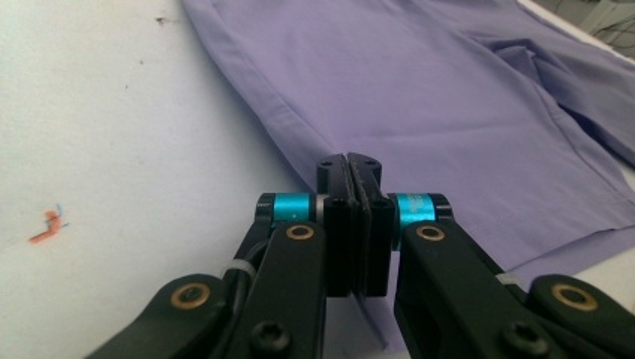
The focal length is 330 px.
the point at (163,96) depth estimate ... 15.1 cm.
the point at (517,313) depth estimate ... 5.1 cm.
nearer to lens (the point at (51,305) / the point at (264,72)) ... The point at (51,305).
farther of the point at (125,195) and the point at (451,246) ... The point at (125,195).
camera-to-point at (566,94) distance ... 23.9 cm.
